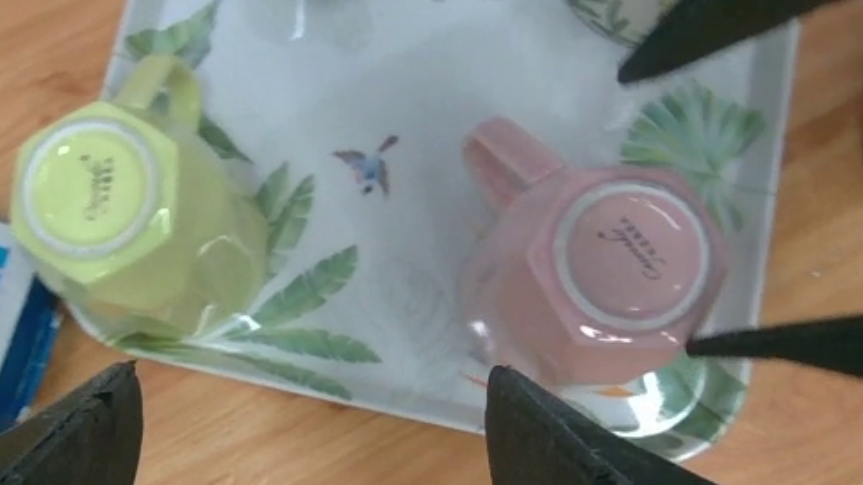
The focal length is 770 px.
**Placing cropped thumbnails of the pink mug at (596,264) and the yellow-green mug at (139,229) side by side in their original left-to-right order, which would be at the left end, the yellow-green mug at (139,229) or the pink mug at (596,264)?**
the yellow-green mug

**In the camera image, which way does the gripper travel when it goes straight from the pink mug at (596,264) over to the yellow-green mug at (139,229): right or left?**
left

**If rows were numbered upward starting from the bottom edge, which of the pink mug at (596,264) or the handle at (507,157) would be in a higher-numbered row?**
the handle

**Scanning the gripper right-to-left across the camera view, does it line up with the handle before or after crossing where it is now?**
before

